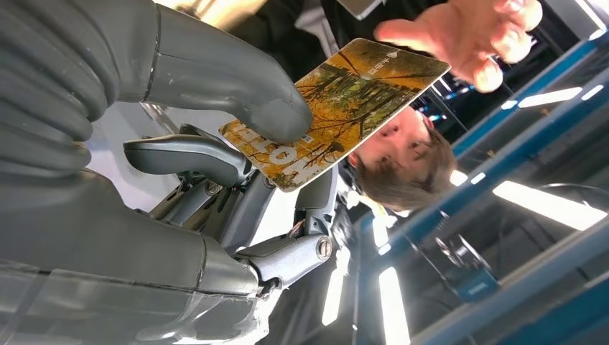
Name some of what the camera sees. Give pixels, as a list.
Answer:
- card (337, 108)

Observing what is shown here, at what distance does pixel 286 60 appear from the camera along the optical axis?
62.9 centimetres

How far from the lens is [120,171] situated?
4.522 ft

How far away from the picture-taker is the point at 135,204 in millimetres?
1419

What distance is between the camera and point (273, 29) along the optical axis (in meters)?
0.622

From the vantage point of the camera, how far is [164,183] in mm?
1401
